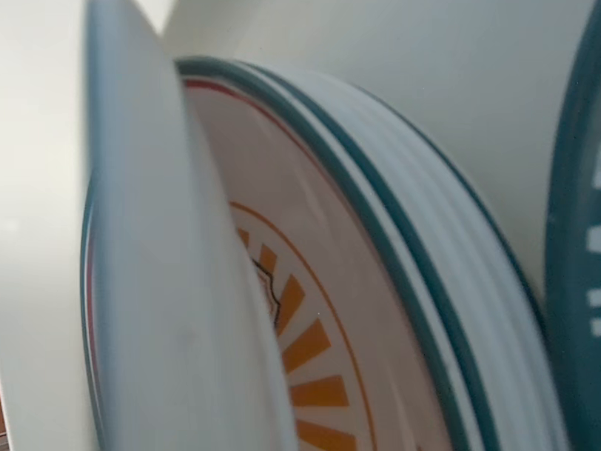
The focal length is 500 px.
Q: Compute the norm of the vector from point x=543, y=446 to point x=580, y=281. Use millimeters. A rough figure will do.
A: Approximately 28 mm
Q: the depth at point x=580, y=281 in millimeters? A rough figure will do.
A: Approximately 89 mm
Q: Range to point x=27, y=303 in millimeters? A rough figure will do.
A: Approximately 245 mm
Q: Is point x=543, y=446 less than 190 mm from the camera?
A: Yep
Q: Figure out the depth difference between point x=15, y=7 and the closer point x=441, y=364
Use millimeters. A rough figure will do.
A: Approximately 77 mm
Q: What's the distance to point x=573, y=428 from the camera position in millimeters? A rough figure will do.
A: Approximately 90 mm
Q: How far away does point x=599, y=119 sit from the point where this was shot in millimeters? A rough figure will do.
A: Approximately 86 mm
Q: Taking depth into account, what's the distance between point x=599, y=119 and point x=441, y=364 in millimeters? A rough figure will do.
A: Approximately 45 mm
